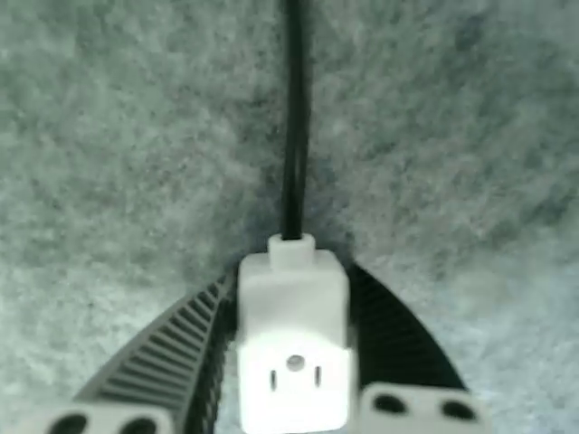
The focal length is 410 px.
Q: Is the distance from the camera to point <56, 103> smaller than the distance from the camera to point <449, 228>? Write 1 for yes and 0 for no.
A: 1
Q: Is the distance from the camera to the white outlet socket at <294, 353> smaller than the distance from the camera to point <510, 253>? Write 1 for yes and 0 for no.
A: 1
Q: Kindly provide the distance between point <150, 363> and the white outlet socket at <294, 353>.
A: Measured point to point, point <150, 363> and the white outlet socket at <294, 353> are 4 cm apart.
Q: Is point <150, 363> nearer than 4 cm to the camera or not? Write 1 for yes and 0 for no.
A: 0
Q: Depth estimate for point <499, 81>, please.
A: The range from the camera to point <499, 81> is 10 cm.
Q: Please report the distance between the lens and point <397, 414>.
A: The distance between the camera and point <397, 414> comes out to 7 cm.
